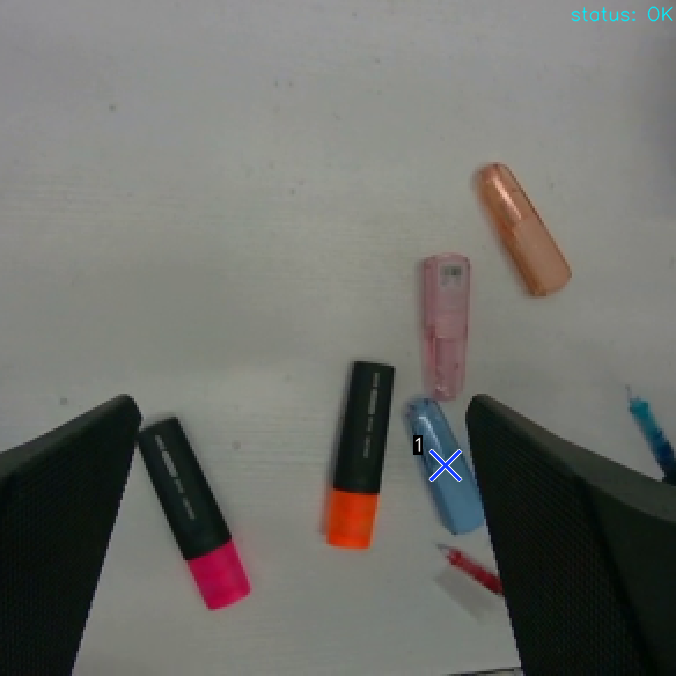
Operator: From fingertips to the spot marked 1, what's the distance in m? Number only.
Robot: 0.192
